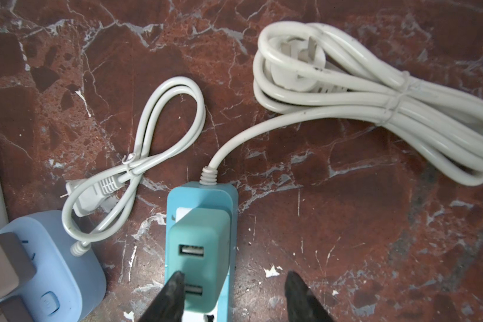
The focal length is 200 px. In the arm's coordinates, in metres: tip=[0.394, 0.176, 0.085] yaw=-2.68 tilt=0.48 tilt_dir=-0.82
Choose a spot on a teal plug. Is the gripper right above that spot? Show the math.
Teal plug: pixel (202, 231)
Spot straight below the gripper: (244, 229)
Error right in the image ≈ -0.016 m
Error up in the image ≈ 0.020 m
Image right, in the arm's axes = (cos(yaw), sin(yaw)) = (cos(-2.68), sin(-2.68)) = (-0.895, -0.445)
Image up, in the arm's axes = (-sin(yaw), cos(yaw)) = (0.445, -0.895)
Move = error right × image right + error up × image up = -0.016 × (-0.895, -0.445) + 0.020 × (0.445, -0.895) = (0.023, -0.011) m
Target = tip + move = (0.394, 0.176) + (0.023, -0.011) = (0.417, 0.165) m
Length of the move = √(0.023² + (-0.011)²) = 0.025 m
Lined up (within 0.02 m)? 0.025 ≥ 0.02, so no
